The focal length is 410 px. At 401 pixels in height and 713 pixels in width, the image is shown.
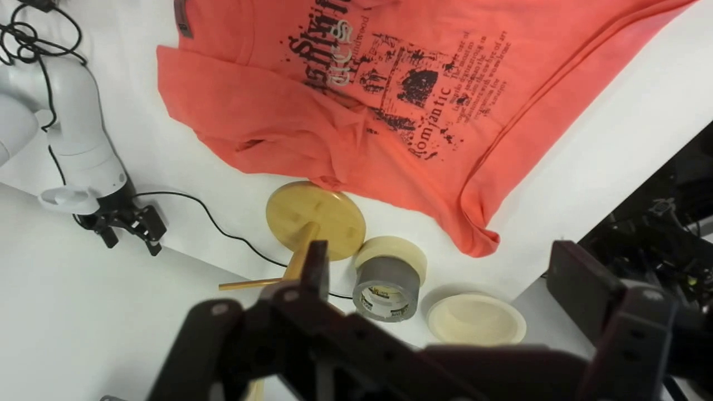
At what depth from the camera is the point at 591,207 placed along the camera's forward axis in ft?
1.809

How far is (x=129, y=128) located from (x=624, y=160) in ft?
2.251

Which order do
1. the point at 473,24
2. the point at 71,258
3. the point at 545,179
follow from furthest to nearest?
the point at 71,258 → the point at 545,179 → the point at 473,24

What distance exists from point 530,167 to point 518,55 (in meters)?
0.145

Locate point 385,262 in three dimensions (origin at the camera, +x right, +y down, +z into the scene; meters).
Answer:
(0.041, 0.092, 0.618)

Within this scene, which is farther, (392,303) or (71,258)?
(71,258)

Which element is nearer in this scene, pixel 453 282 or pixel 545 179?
pixel 545 179

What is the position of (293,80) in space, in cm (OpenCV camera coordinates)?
(-7.7, -14.5, 48.8)

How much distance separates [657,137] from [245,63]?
48.4 centimetres

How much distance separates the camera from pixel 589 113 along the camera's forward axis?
469mm

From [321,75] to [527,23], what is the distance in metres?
0.225

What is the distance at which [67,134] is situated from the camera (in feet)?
1.903

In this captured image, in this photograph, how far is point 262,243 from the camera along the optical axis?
0.735 meters

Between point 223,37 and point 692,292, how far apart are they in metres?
1.116

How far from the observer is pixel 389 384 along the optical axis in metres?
0.077

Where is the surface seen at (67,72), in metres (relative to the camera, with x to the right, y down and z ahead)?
(-0.383, -0.170, 0.538)

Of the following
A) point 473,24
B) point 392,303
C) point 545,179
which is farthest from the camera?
point 392,303

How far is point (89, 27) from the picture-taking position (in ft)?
1.714

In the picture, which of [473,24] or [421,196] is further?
[421,196]

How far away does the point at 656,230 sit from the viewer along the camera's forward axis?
1027 millimetres

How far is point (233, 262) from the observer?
793 millimetres

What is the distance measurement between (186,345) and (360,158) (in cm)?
45.4

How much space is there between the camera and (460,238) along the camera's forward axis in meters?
0.570
